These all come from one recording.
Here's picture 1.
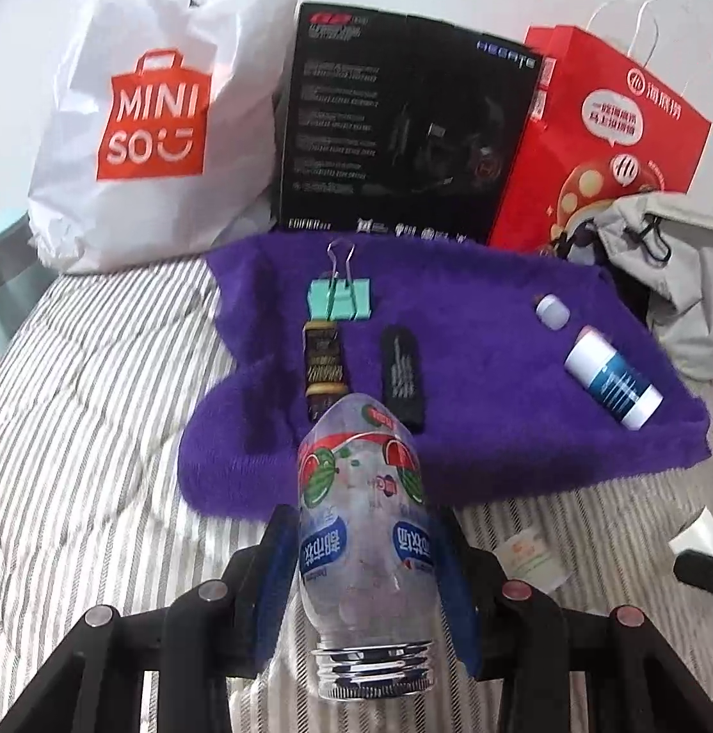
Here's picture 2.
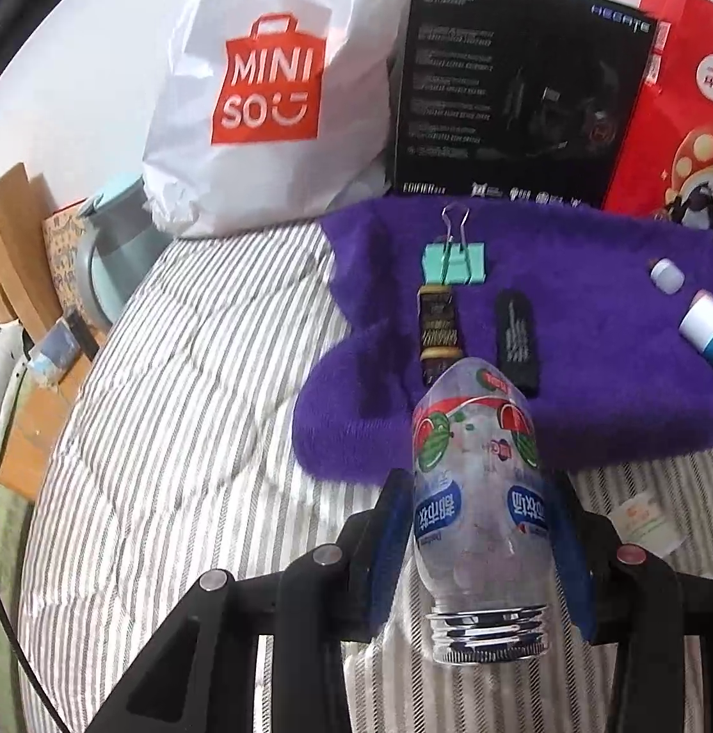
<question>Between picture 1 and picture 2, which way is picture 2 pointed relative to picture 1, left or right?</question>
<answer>left</answer>
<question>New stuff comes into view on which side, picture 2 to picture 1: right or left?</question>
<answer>right</answer>
